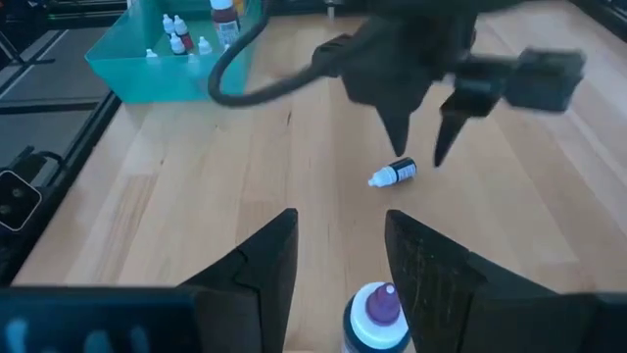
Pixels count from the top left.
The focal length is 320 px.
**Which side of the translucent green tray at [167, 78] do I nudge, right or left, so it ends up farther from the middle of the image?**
right

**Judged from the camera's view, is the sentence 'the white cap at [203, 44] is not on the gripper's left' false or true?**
false

